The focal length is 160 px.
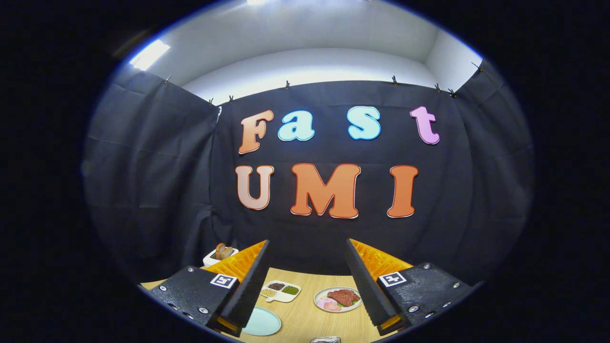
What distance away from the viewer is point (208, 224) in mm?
986

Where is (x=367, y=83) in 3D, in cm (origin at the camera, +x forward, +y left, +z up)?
(78.9, -38.2, 70.4)

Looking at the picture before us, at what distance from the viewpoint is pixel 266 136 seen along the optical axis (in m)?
0.951

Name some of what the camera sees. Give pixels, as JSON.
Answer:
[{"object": "wooden table", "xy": [305, 319]}]

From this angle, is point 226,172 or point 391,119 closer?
point 391,119

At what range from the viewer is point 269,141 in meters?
0.941

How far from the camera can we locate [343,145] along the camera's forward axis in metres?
0.804

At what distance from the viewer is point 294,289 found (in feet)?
1.706

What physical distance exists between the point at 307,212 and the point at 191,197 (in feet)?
2.867

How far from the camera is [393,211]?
71.1 cm

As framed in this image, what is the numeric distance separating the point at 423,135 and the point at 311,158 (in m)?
0.686

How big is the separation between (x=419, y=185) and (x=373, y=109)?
54.9cm

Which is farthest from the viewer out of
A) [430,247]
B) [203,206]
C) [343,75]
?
[203,206]

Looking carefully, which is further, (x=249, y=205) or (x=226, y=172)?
(x=226, y=172)

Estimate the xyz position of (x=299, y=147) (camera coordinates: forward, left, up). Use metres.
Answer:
(0.876, 0.055, 0.195)

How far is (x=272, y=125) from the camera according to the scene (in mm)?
946

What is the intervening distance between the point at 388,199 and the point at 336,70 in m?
1.099

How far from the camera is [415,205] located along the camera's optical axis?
68.1 cm
